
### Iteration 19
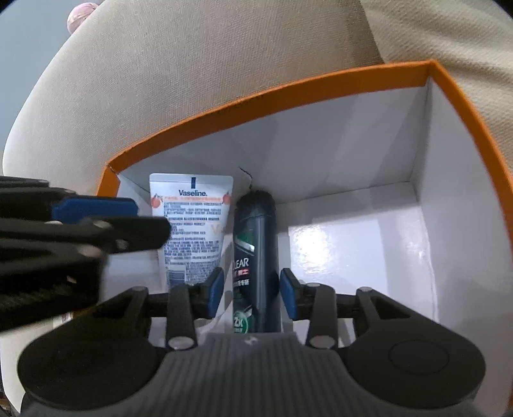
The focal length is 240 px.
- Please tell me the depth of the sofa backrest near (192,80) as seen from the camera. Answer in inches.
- Roughly 9.0 inches from the viewpoint.
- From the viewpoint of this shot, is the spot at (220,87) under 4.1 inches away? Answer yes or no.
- no
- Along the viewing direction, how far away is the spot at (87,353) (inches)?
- Maybe 1.7 inches.
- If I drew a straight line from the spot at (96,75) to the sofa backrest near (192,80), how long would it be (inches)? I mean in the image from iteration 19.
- Around 5.7 inches, point to point.
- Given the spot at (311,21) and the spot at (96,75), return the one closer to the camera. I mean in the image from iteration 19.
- The closer one is the spot at (311,21).

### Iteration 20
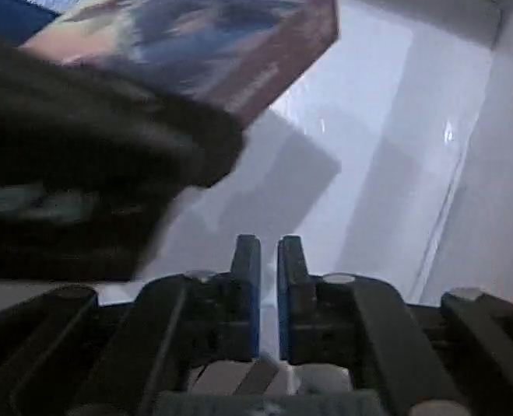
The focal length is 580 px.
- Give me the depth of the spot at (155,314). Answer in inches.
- That's 3.3 inches.
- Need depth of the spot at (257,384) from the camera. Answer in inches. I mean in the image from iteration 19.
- Estimated at 1.7 inches.
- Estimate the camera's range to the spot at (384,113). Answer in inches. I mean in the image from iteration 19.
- The spot at (384,113) sits about 5.3 inches away.

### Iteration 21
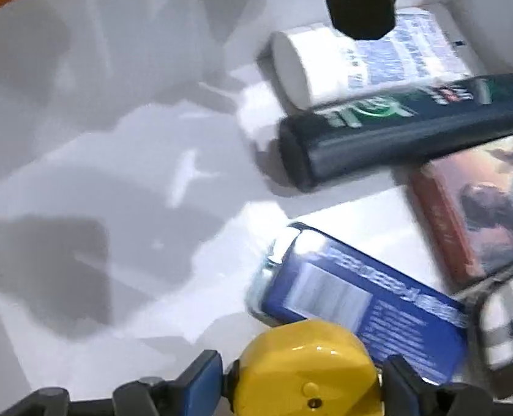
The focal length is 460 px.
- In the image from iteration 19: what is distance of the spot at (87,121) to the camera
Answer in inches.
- Close to 10.4 inches.
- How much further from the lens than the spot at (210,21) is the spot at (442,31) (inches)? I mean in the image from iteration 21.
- 1.7 inches.
